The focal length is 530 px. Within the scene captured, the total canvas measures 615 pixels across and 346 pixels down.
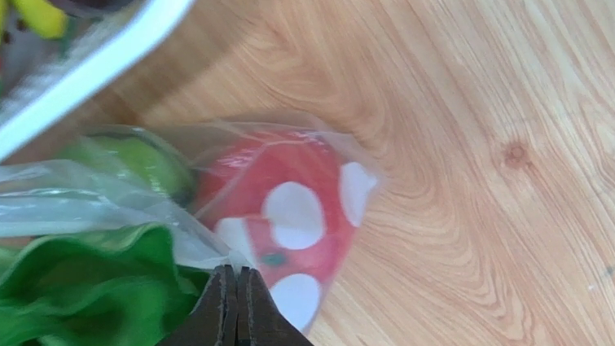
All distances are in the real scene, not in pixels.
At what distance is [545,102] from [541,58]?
21 mm

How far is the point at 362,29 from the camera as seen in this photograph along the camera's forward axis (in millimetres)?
246

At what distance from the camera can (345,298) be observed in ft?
1.068

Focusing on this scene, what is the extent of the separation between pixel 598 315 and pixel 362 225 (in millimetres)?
143

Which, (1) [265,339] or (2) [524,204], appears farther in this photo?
(2) [524,204]

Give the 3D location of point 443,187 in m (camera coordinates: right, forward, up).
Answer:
(0.068, 0.281, -0.008)

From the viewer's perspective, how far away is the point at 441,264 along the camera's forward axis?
305 mm

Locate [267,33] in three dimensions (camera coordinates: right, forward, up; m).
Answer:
(-0.019, 0.250, 0.064)

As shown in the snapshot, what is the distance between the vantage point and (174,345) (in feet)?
0.287

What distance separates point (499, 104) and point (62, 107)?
0.622ft

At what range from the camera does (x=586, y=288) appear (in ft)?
0.995

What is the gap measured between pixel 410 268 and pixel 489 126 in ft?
0.305

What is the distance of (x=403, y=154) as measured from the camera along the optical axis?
10.79 inches

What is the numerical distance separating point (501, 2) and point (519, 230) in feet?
0.388

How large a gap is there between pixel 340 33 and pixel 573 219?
0.497 feet

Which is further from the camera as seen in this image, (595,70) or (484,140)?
(484,140)

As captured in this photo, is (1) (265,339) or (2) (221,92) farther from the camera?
(2) (221,92)

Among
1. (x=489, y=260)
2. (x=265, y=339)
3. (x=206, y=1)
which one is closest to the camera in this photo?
(x=265, y=339)

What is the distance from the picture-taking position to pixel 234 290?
0.124 meters

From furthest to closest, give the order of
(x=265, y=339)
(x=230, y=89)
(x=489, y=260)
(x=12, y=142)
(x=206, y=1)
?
(x=489, y=260), (x=230, y=89), (x=206, y=1), (x=12, y=142), (x=265, y=339)

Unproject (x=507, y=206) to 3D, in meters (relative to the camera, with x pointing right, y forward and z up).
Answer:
(0.101, 0.283, -0.018)

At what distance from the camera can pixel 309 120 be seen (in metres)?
0.270

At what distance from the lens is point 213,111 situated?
0.892 feet
